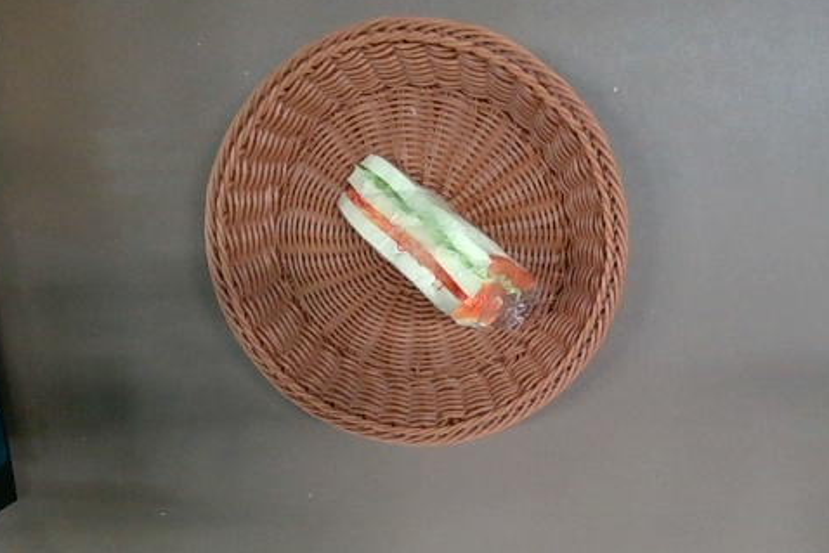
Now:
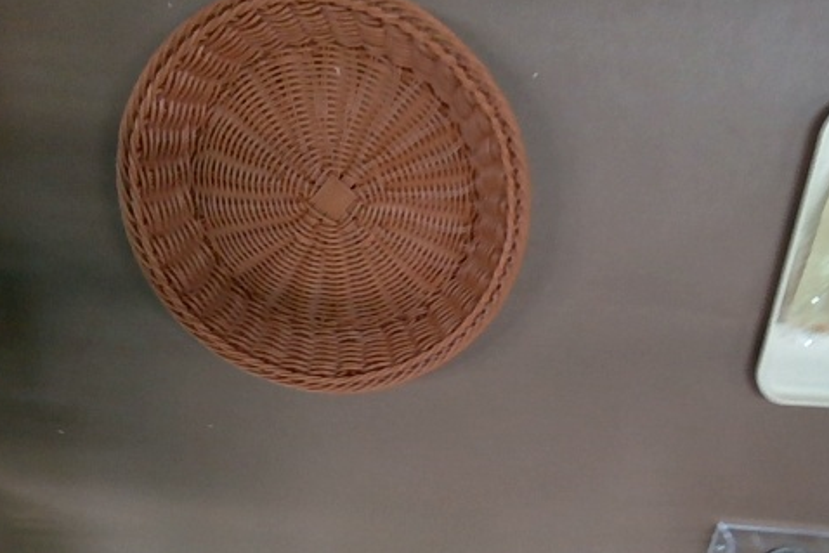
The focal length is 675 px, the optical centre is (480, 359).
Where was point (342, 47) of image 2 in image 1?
[416, 88]
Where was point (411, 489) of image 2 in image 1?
[525, 546]
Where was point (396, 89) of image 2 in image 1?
[474, 121]
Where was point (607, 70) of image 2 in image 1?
[691, 72]
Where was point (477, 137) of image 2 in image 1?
[563, 158]
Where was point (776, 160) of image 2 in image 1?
out of view
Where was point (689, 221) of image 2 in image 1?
[799, 220]
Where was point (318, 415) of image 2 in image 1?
[419, 473]
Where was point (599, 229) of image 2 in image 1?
[701, 241]
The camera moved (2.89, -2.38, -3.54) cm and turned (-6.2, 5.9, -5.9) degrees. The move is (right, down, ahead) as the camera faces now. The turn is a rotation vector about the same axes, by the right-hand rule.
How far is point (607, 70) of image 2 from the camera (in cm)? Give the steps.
Same point in image 1: (691, 72)
Lens distortion: small
Without the rotation = (691, 72) rotated by (6.2, -5.9, 5.9) degrees = (658, 12)
Parallax in y = 12 − 70 = -58 px
Pixels from centre = 12 − 359 = -347 px
Depth = (focal length × move down − pixels from centre × move ahead) ÷ parallax = (675 × (-2.38) − (-347) × (-3.54)) ÷ (-58) = (-1606.5 − 1228.38) ÷ (-58) = -2834.88 ÷ (-58) = 48.9 cm
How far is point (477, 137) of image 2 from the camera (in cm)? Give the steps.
Same point in image 1: (563, 158)
Lens distortion: small
Without the rotation = (563, 158) rotated by (6.2, -5.9, 5.9) degrees = (520, 84)
Parallax in y = 84 − 137 = -53 px
Pixels from centre = 84 − 359 = -275 px
Depth = (focal length × move down − pixels from centre × move ahead) ÷ parallax = (675 × (-2.38) − (-275) × (-3.54)) ÷ (-53) = (-1606.5 − 973.5) ÷ (-53) = -2580 ÷ (-53) = 48.7 cm
